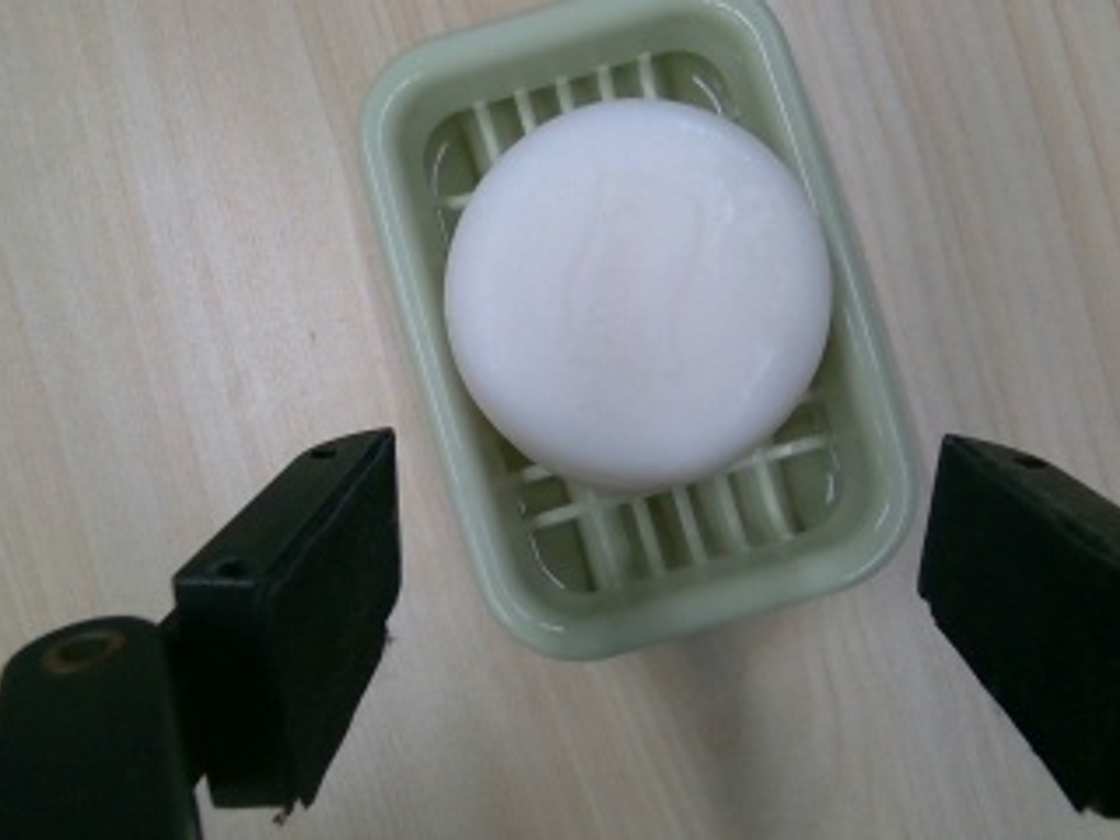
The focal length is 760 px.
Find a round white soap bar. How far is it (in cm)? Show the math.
Position in the image: (635, 292)
Edge pixels: (538, 127), (738, 460)
Size in the image = sqrt((738 - 538)^2 + (460 - 127)^2) = 388 px
True size ≈ 6.3 cm
Depth = focal length * true size / size in the image = 760 * 6.3 / 388 = 12.3 cm
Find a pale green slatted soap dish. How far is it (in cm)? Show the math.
Position in the image: (869, 474)
Edge pixels: (420, 379), (856, 248)
Size in the image = sqrt((856 - 420)^2 + (379 - 248)^2) = 455 px
True size ≈ 8.3 cm
Depth = focal length * true size / size in the image = 760 * 8.3 / 455 = 13.9 cm
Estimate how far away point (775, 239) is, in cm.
12.1
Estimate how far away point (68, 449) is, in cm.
17.3
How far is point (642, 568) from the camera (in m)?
0.157
